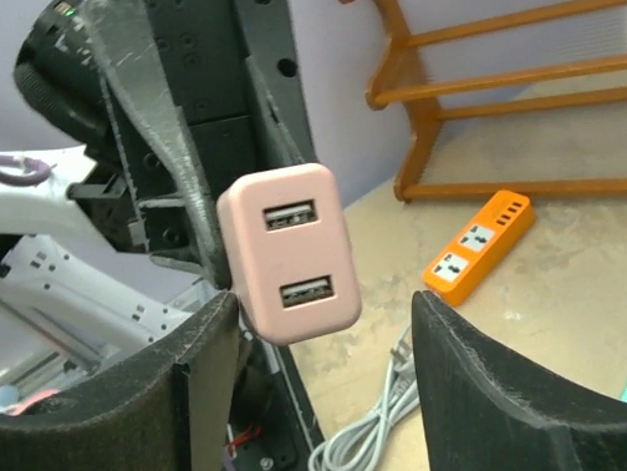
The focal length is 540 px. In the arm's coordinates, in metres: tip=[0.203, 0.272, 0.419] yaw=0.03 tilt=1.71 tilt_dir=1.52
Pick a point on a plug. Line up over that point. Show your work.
Plug: pixel (283, 222)
Spot straight below the gripper: (325, 299)
Error right in the image ≈ 0.006 m (measured parallel to the ground, though from here the point appears left of the landing spot)
Error up in the image ≈ -0.004 m
Image right, in the arm's axes = (cos(yaw), sin(yaw)) = (cos(0.03), sin(0.03)) = (1.000, 0.030)
Image up, in the arm's axes = (-sin(yaw), cos(yaw)) = (-0.030, 1.000)
Move = error right × image right + error up × image up = 0.006 × (1.000, 0.030) + (-0.004) × (-0.030, 1.000) = (0.006, -0.004) m
Goal = tip + move = (0.203, 0.272) + (0.006, -0.004) = (0.209, 0.268) m
Length of the move = √(0.006² + (-0.004)²) = 0.007 m
Lined up before moving (within 0.02 m)? 0.007 < 0.02, so yes
